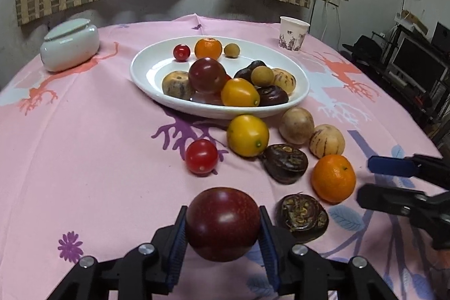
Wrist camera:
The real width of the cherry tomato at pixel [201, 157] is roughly 2.8 centimetres.
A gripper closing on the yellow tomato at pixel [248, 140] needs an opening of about 3.8 centimetres.
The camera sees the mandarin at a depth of 15.7 centimetres.
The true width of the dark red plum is 3.9 centimetres.
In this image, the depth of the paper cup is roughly 38.2 centimetres.
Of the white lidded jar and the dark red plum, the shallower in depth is the dark red plum.
